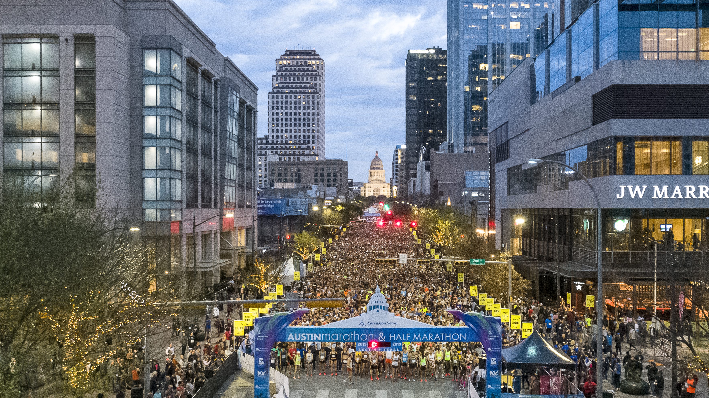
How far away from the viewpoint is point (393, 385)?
96.1ft

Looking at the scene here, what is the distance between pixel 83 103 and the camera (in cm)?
4872

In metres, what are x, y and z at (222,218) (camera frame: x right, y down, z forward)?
(-13.73, 2.06, 65.64)

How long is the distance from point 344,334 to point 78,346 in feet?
30.5

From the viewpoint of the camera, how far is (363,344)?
26733 millimetres

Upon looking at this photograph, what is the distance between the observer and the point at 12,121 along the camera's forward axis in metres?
48.5

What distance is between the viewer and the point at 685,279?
31815 millimetres

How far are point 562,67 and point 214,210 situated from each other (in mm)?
36726

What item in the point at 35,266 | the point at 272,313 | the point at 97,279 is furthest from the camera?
the point at 272,313

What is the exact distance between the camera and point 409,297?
45.5m

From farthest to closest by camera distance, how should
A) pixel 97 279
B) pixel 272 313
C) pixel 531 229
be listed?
pixel 531 229 > pixel 272 313 > pixel 97 279

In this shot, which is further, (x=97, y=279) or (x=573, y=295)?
(x=573, y=295)

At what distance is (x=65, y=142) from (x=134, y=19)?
11.9m

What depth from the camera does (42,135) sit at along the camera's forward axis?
159ft

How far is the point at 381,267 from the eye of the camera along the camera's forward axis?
6842 cm

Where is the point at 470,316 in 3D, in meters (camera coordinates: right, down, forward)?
(4.42, 4.47, 23.54)

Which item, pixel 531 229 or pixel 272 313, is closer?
pixel 272 313

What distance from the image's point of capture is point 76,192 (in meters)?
27.0

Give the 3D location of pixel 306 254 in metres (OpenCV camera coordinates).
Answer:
(-5.73, 6.67, 75.13)

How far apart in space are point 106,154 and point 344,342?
26784 millimetres

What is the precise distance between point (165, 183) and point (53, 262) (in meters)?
34.4

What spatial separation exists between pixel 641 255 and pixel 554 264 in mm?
7825

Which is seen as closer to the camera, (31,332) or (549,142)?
(31,332)
